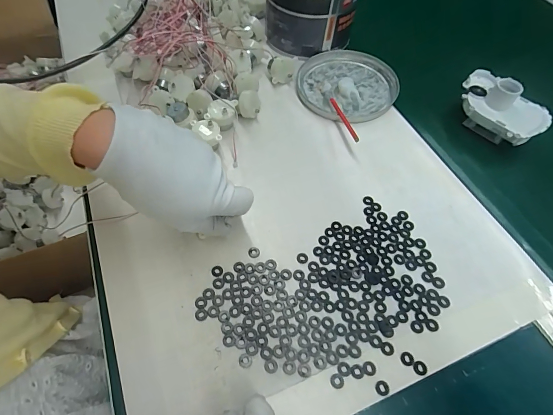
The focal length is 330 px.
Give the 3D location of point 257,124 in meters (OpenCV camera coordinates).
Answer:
(-0.025, -0.102, 0.404)

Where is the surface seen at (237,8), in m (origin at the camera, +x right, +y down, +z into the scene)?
(-0.061, -0.306, 0.504)

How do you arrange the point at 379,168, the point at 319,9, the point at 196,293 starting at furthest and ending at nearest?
the point at 319,9
the point at 379,168
the point at 196,293

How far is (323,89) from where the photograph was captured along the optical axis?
0.437 metres

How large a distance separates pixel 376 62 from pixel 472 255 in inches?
11.35

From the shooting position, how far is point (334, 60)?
472mm

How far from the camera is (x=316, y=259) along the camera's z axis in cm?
31.6

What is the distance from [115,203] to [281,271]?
0.195 metres

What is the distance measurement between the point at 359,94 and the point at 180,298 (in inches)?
13.26

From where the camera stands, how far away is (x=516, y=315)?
0.973 feet

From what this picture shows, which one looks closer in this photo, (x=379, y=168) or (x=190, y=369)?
(x=190, y=369)

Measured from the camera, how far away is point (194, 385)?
0.252 metres

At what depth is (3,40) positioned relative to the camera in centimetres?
56.0

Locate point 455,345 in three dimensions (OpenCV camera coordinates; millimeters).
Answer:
(148, 115, 282)

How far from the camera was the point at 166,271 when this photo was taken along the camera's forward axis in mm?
296

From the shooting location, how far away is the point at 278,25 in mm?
450

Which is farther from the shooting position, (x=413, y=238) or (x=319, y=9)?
(x=319, y=9)

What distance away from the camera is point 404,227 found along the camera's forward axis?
1.112ft

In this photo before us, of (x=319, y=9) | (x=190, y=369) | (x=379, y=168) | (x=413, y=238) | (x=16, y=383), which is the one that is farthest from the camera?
(x=319, y=9)

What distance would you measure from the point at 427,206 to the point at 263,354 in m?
0.221

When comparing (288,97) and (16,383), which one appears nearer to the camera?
(16,383)

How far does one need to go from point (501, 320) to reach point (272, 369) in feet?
0.661

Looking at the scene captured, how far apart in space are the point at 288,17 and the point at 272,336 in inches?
15.63
